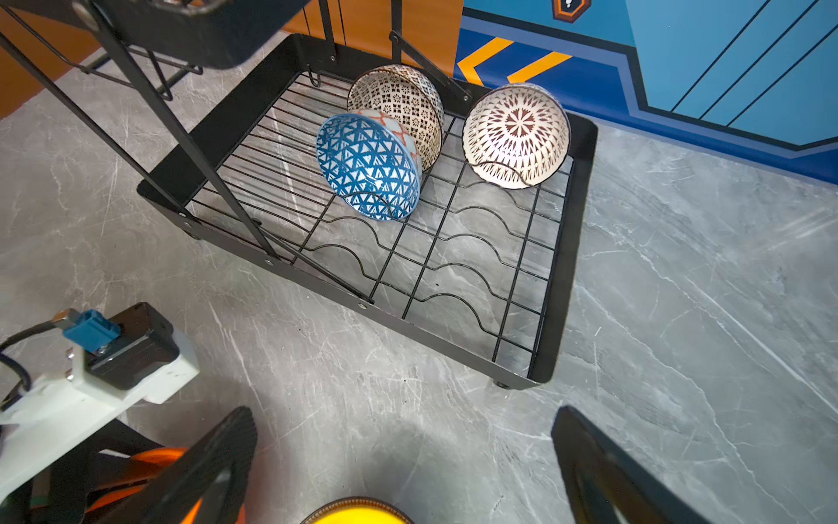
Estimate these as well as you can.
**Along the approach axis only, how far from the fingertips to the black dish rack near (x=562, y=273)? Reply in plain English.**
Approx. 18.6 centimetres.

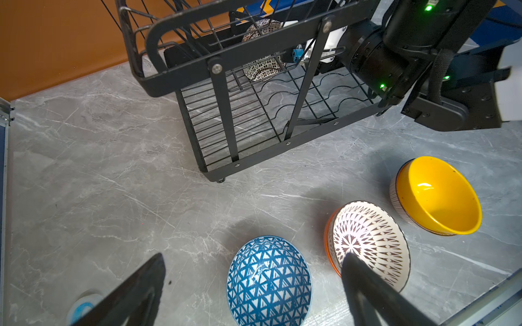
**Along the approach axis only, how far from the fingertips to the blue-white bowl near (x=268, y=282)? Reply in plain English.**
Approx. 11.3 centimetres.

